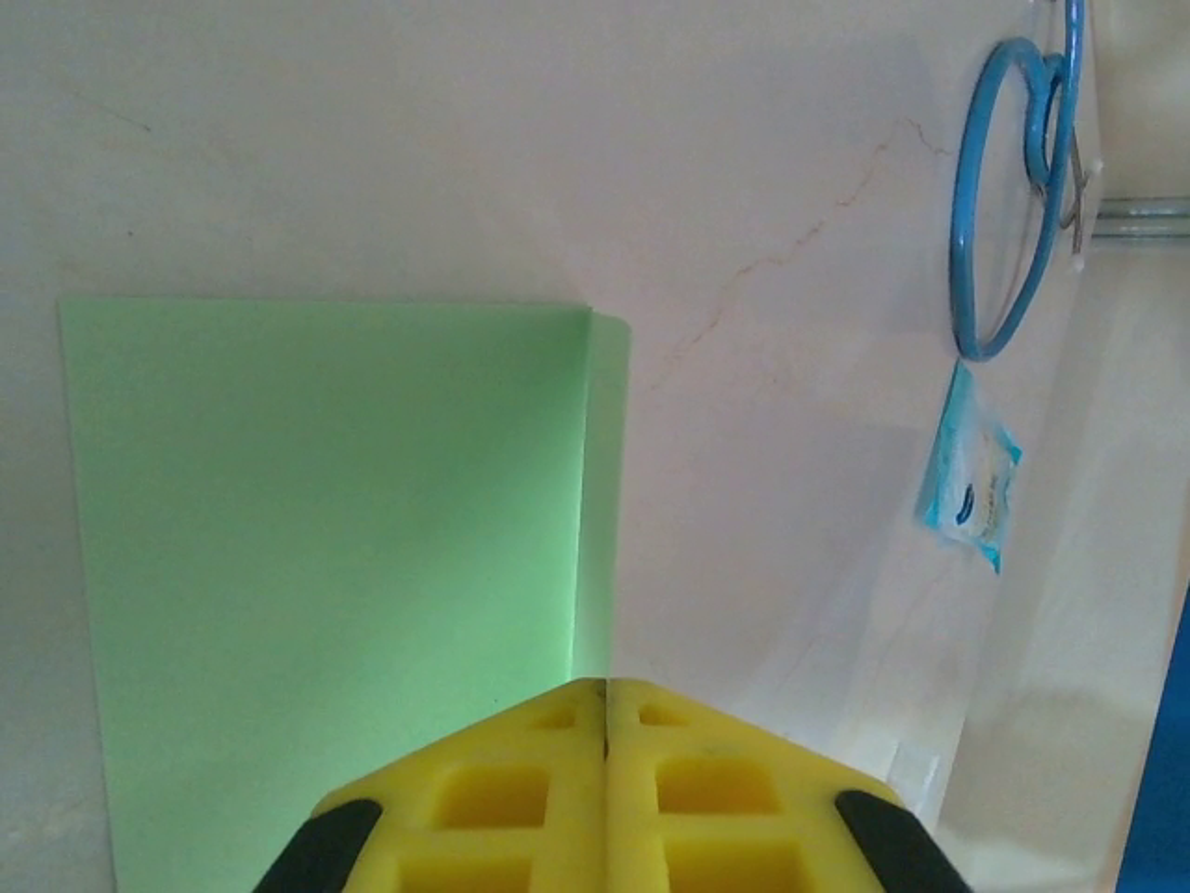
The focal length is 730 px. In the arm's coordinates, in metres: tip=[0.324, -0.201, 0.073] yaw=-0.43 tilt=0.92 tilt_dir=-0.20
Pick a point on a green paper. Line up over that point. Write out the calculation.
Green paper: pixel (348, 503)
Spot straight below the gripper: (352, 595)
Error right in the picture ≈ 0.001 m
Error up in the picture ≈ 0.017 m
Picture right, in the arm's axes = (cos(yaw), sin(yaw)) = (cos(-0.43), sin(-0.43)) = (0.909, -0.417)
Picture up, in the arm's axes = (-sin(yaw), cos(yaw)) = (0.417, 0.909)
Move = error right * picture right + error up * picture up = 0.001 * (0.909, -0.417) + 0.017 * (0.417, 0.909) = (0.008, 0.015) m
New position = tip + move = (0.324, -0.201) + (0.008, 0.015) = (0.332, -0.186) m
Length of the move = sqrt(0.008^2 + 0.015^2) = 0.017 m
Lined up before moving (within 0.02 m)? 0.017 < 0.02, so yes
